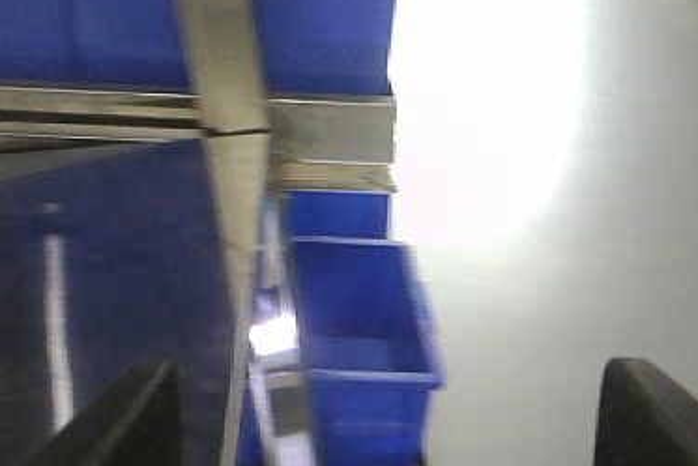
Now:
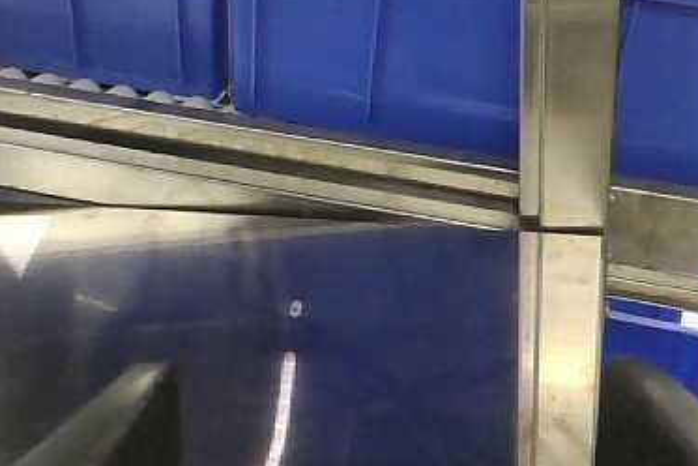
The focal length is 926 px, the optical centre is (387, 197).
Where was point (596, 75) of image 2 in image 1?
[234, 6]
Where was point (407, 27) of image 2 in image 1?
out of view
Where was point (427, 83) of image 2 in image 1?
[113, 34]
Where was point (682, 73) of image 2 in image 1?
[310, 7]
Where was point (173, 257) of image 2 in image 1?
out of view
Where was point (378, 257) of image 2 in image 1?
[85, 169]
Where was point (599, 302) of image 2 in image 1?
[257, 172]
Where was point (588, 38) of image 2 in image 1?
out of view
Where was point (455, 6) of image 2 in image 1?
out of view
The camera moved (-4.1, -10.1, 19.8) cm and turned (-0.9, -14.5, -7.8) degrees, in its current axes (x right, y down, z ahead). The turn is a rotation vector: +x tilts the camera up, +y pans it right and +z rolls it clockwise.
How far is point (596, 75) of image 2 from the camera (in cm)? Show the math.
Match in image 1: (234, 6)
Lens distortion: small
Corrected for the turn = (234, 6) rotated by (0.9, 14.5, 7.8) degrees = (497, -11)
Parallax in x = 497 - 596 = -99 px
Pixels from centre = 497 - 387 = 110 px
Depth = (focal length × move right - pixels from centre × move ahead) / parallax = (926 × (-4.1) - 110 × 19.8) / (-99) = (-3796.6 - 2178) / (-99) = -5974.6 / (-99) = 60.3 cm
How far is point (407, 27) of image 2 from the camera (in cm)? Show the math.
Match in image 1: out of view, so can't triangulate
Estimated depth ≈ 72.4 cm
